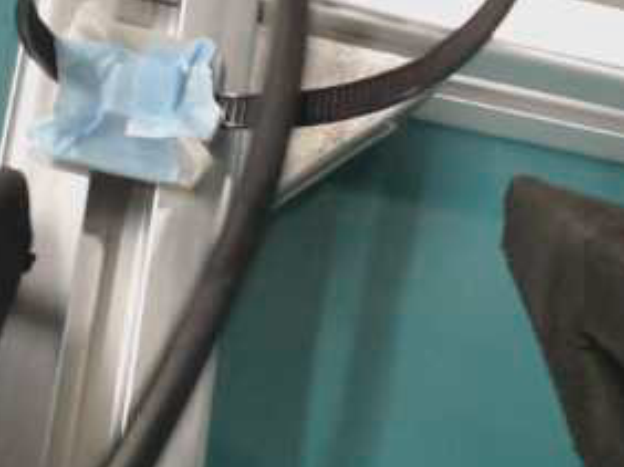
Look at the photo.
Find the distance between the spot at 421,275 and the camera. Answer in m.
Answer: 0.21
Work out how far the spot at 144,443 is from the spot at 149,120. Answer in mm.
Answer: 37
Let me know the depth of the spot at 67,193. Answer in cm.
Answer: 17
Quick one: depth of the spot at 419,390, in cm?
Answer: 21
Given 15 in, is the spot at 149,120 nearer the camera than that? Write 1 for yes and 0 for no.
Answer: 1
